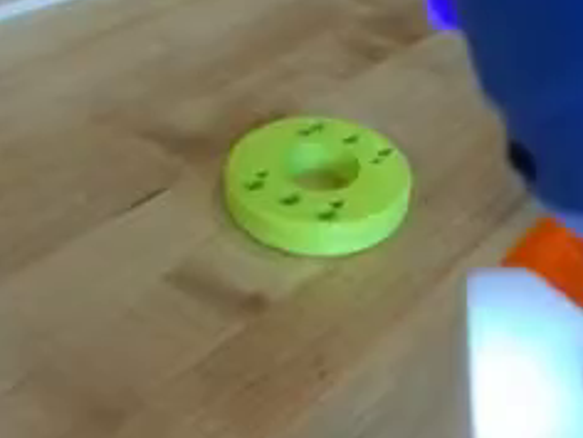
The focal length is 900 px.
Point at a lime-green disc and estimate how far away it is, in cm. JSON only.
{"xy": [314, 169], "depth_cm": 45.3}
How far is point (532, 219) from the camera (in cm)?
46.0
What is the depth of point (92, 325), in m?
0.367
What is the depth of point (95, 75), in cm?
51.4
